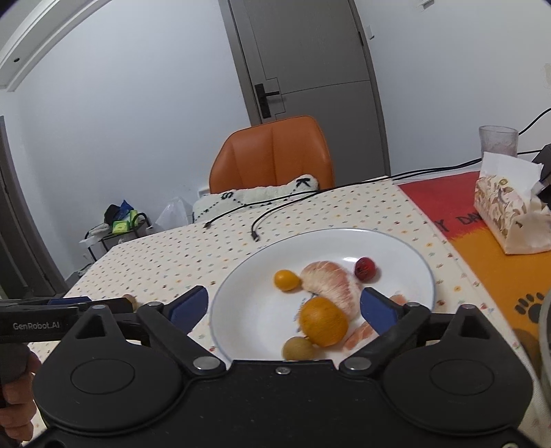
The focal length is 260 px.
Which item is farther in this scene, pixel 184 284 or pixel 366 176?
pixel 366 176

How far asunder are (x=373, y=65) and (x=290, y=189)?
127.0 centimetres

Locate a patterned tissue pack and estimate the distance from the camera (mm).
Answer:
(499, 210), 243 mm

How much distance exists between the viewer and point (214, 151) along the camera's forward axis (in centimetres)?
168.1

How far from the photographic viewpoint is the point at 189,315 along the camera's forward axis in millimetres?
106

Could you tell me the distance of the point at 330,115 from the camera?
157.8 cm

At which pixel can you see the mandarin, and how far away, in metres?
(323, 320), 0.187 metres

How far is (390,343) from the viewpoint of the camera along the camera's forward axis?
2.52 inches

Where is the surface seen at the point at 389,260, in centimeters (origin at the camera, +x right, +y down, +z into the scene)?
(11.1, 3.5, 25.3)

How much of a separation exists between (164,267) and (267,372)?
420mm

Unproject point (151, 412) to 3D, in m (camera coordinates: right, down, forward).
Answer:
(-0.026, 0.037, 0.036)

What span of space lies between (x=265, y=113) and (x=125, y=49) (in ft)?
4.049

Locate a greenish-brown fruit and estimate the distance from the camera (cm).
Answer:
(299, 348), 18.0 cm

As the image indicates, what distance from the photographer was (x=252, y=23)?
1.286 metres

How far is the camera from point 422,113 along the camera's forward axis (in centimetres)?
104.4

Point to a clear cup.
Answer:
(497, 139)

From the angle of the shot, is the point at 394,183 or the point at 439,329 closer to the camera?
the point at 439,329

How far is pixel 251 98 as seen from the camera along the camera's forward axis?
152.1cm

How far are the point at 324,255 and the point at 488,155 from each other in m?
0.309

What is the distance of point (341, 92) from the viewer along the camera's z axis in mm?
1506

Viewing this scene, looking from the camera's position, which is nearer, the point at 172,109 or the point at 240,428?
the point at 240,428
